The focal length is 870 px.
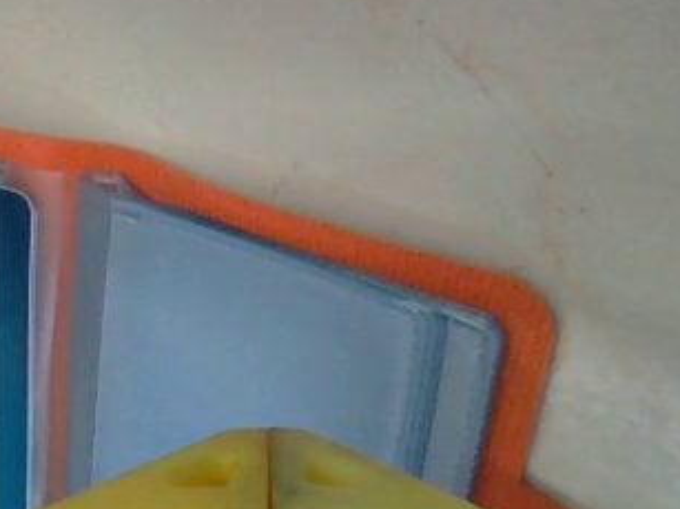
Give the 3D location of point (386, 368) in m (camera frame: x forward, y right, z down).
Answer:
(0.124, 0.006, 0.016)

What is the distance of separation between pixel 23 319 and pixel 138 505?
81mm

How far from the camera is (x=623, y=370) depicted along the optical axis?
0.12 metres

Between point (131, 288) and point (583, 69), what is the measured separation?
0.07 meters

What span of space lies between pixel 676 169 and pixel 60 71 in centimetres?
9.7

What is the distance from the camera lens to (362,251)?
0.12 metres

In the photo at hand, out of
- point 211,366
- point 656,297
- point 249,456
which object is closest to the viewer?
point 249,456

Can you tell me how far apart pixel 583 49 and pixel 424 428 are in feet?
0.18

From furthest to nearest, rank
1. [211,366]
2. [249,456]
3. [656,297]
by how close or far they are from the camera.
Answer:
1. [211,366]
2. [656,297]
3. [249,456]

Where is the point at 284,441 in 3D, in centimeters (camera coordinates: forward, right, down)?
(8.9, -0.6, 1.8)

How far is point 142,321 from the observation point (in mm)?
139

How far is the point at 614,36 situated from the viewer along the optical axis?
103 millimetres

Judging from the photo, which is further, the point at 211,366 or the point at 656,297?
the point at 211,366

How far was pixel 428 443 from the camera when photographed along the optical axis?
12.7 cm

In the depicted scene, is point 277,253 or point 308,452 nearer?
point 308,452

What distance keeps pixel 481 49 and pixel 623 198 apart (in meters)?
0.03

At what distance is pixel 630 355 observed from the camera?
0.12 metres

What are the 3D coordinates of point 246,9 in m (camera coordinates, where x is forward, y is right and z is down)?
(0.123, -0.014, -0.036)

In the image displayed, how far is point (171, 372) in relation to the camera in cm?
14.0

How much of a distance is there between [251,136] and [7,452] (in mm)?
77

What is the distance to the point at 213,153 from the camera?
5.26 inches

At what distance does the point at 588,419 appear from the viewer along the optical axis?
0.12 metres

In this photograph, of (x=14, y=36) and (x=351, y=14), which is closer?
(x=351, y=14)
